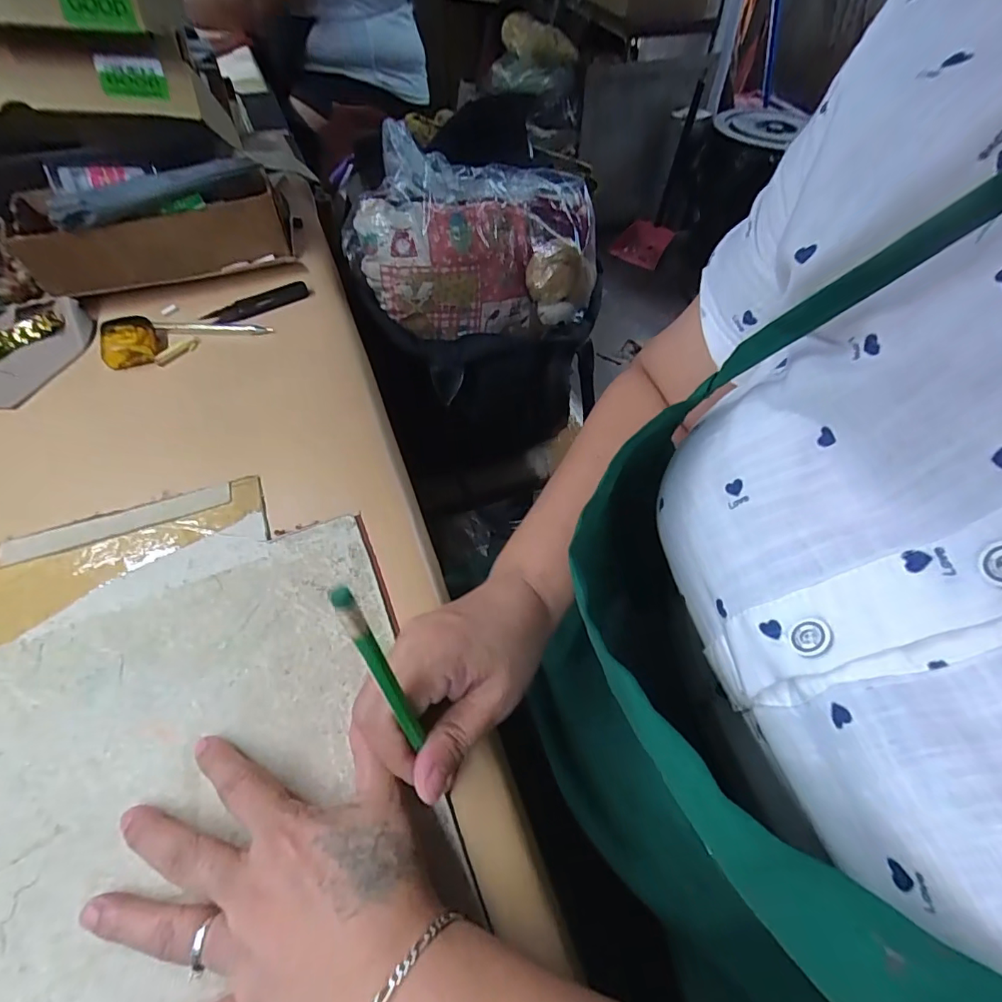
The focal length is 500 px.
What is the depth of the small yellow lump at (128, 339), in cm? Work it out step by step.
Edges: (99, 342), (166, 342)
True size ≈ 5.7 cm
Apparent size = 166 - 99 = 67 px
Depth = focal length · true size / apparent size = 500 · 5.7 / 67 = 42.5 cm
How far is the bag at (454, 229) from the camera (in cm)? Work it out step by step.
Edges: (342, 229), (595, 229)
True size ≈ 29.2 cm
Apparent size = 595 - 342 = 253 px
Depth = focal length · true size / apparent size = 500 · 29.2 / 253 = 57.7 cm
